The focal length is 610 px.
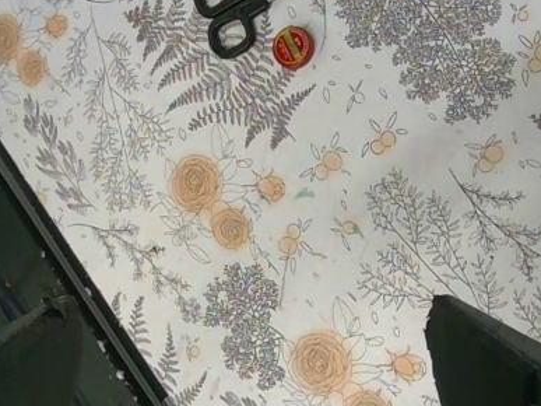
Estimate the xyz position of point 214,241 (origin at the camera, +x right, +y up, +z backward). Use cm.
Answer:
(-3.8, -2.7, -41.3)

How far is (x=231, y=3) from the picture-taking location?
406 mm

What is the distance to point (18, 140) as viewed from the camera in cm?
48.2

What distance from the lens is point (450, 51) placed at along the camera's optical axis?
1.173 feet

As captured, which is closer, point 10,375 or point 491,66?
point 10,375

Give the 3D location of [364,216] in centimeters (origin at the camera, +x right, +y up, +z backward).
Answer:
(5.7, -0.8, -37.4)

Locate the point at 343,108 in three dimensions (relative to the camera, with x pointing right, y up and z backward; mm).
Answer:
(45, 58, -381)

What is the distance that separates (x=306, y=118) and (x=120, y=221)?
0.520ft

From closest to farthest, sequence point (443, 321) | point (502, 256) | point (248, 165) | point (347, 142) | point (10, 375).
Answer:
point (10, 375) → point (443, 321) → point (502, 256) → point (347, 142) → point (248, 165)

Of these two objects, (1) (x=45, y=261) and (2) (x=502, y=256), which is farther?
(1) (x=45, y=261)

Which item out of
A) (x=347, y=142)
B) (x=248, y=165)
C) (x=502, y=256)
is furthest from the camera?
(x=248, y=165)

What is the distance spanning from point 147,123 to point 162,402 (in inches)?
7.87

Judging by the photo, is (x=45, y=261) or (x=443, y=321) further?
(x=45, y=261)

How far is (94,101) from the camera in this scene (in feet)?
1.489

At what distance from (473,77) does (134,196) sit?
241 mm

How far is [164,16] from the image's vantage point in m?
0.432

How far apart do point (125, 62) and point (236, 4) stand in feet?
0.316

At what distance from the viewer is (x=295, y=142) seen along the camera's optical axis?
15.45 inches

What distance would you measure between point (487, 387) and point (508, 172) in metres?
0.257

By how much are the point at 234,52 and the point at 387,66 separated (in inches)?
4.03

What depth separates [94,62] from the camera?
1.492 feet

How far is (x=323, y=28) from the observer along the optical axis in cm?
38.7

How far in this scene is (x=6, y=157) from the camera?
1.628ft
